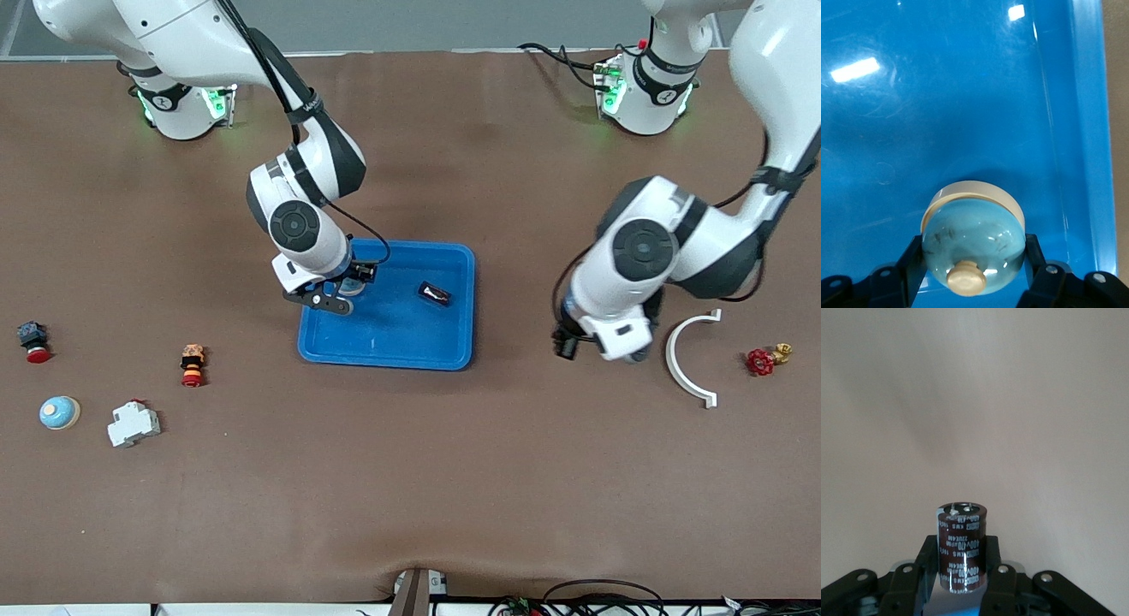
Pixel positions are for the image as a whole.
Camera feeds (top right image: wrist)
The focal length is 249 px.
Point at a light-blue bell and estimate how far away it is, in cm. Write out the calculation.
Position in the image: (974, 241)
Opposite edges: (969, 180), (977, 295)
Span in the image = sqrt((977 - 969)^2 + (295 - 180)^2) = 115 px
Physical span: about 6.0 cm
Distance = focal length * physical span / span in the image = 249 * 6.0 / 115 = 13.0 cm
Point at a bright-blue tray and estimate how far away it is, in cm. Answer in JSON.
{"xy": [977, 96], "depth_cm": 14.7}
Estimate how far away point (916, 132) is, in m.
0.155
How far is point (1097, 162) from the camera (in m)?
0.129
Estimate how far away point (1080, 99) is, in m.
0.118
